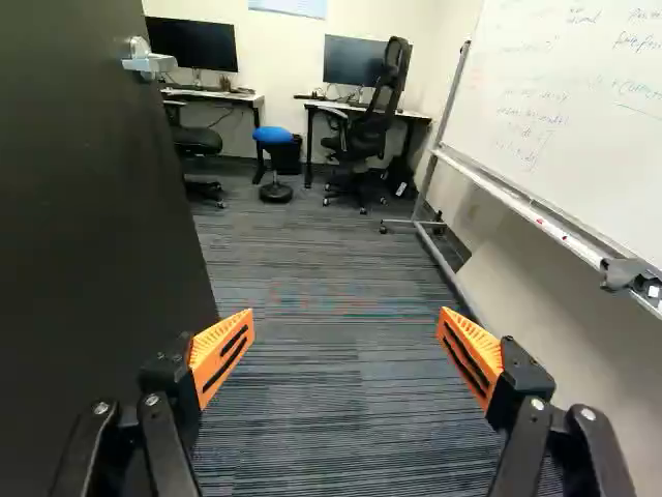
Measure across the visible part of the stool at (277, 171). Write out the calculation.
Physical size: about 60.1 cm
Opposite edges: (277, 127), (277, 202)
Apparent size = 202 - 127 = 75 px
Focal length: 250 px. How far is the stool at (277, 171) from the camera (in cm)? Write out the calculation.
Depth = focal length * physical size / apparent size = 250 * 60.1 / 75 = 200.3 cm
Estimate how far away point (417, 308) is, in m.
1.37
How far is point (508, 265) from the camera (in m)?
1.21
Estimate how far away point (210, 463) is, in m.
0.76
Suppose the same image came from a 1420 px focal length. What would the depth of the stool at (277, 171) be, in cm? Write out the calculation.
Depth = focal length * physical size / apparent size = 1420 * 60.1 / 75 = 1137.9 cm
